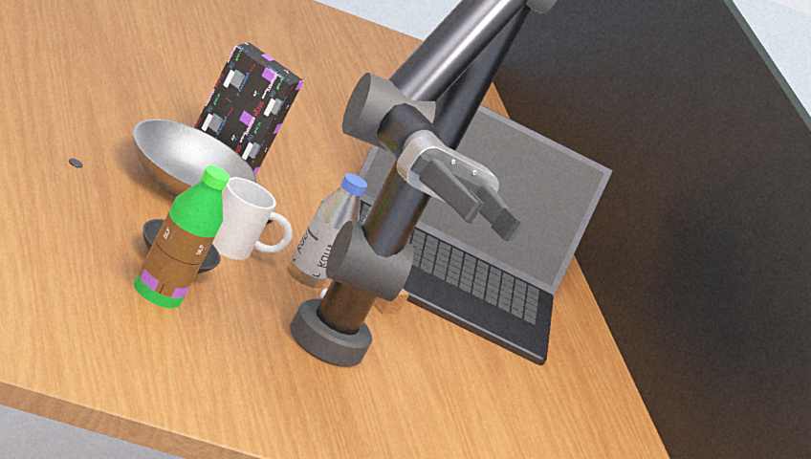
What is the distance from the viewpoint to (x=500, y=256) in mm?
3619

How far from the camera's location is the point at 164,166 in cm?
342.3

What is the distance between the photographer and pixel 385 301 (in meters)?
3.355

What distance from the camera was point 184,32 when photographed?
3.844m

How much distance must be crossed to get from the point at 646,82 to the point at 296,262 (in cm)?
69.4

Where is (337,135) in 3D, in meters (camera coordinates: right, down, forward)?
(-0.096, -0.133, 3.783)

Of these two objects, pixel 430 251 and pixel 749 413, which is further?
pixel 430 251

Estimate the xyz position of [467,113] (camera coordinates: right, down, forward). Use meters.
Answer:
(0.070, -0.133, 3.069)

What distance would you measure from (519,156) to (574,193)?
90 millimetres

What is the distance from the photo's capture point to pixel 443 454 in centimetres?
311.7

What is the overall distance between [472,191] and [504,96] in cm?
133.6

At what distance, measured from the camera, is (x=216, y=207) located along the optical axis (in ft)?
10.066

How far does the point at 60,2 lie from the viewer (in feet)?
12.242

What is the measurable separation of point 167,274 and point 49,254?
0.138 meters

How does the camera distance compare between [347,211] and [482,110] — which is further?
[482,110]

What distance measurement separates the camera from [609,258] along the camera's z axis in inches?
145.94

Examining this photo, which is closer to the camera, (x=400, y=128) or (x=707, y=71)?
(x=400, y=128)

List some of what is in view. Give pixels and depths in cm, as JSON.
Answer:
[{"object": "mug", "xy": [248, 220], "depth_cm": 327.4}]
